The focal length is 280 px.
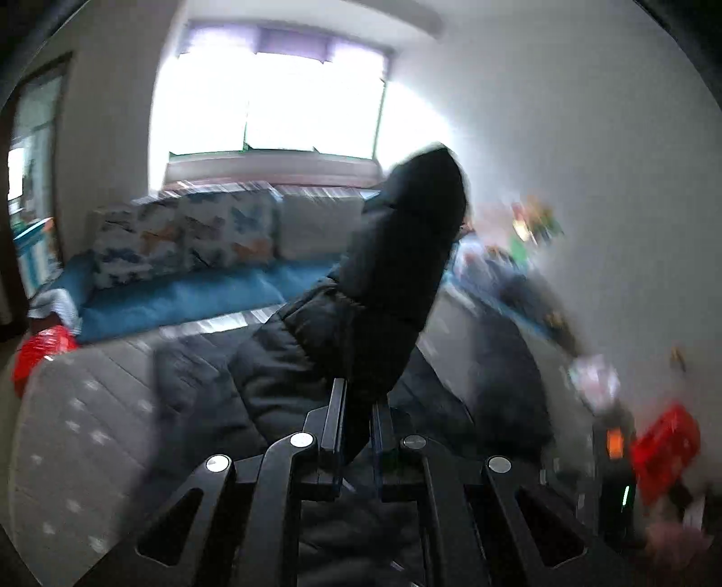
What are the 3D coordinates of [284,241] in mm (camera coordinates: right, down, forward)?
(-495, -482, 1806)

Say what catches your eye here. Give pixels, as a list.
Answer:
- grey mattress (81, 419)
- sleeve (402, 271)

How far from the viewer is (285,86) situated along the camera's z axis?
2028 millimetres

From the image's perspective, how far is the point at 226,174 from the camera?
2088mm

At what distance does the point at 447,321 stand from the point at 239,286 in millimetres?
1162

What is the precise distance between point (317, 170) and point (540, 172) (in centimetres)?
203.7

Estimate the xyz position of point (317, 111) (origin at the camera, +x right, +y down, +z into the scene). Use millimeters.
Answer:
(-418, -2118, 2343)

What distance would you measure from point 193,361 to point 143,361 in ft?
0.506

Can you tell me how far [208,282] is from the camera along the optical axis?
1423mm

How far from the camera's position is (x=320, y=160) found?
8.149 feet

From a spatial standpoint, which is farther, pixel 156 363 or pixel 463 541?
pixel 156 363

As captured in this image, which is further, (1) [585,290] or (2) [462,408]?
(1) [585,290]

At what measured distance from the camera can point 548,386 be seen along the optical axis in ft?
1.525

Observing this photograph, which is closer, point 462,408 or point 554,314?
point 462,408

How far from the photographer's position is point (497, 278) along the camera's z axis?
150.6 cm

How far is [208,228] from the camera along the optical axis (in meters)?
1.513

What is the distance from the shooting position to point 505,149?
154.7 cm

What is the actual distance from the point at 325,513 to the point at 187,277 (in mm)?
1645
